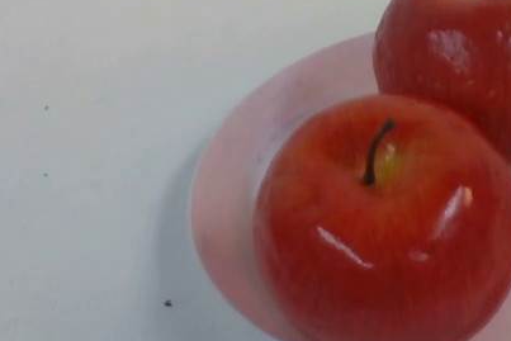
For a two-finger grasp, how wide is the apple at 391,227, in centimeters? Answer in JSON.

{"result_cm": 8.0}

